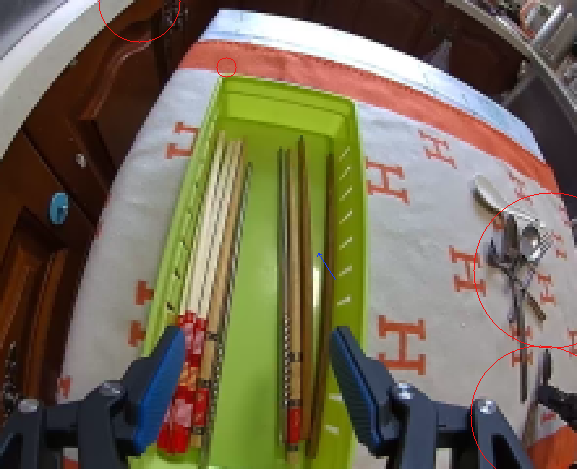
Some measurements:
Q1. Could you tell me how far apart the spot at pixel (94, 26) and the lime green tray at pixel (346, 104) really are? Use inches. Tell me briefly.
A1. Around 10.4 inches, point to point.

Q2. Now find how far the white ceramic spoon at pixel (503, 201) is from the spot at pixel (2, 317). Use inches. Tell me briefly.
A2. Roughly 21.9 inches.

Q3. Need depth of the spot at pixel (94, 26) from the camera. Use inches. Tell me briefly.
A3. The depth is 7.8 inches.

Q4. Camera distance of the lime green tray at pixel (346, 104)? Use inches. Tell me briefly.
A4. I'd estimate 9.5 inches.

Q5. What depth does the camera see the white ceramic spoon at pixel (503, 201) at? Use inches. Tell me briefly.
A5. 11.7 inches from the camera.

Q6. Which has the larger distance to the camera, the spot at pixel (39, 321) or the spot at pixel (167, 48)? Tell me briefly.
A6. Farther: the spot at pixel (167, 48)

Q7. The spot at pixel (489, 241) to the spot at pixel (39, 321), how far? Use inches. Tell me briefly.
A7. It comes to 19.6 inches.

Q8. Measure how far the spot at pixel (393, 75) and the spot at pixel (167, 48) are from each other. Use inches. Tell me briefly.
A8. Around 16.2 inches.

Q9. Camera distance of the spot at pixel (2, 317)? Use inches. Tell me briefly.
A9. Close to 6.7 inches.

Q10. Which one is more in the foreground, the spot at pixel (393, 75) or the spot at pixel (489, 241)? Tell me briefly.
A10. The spot at pixel (489, 241), I think.

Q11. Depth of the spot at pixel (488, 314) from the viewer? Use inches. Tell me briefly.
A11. Approximately 9.3 inches.

